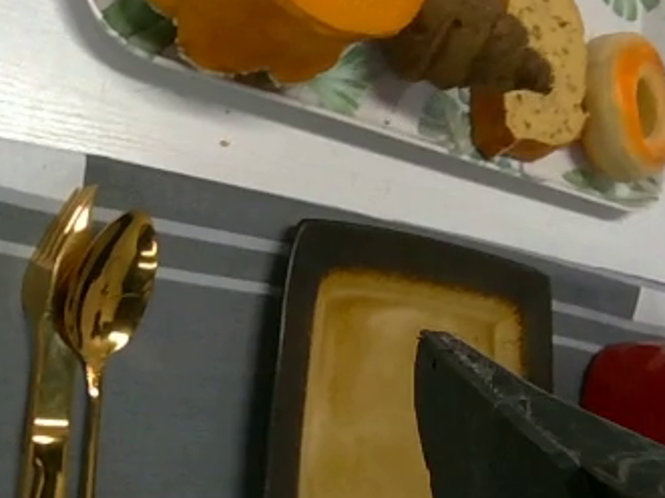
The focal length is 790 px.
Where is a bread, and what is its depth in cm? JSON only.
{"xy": [631, 125], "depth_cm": 49.7}
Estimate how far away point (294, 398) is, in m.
0.377
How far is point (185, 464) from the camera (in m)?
0.366
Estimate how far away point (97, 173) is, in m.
0.354
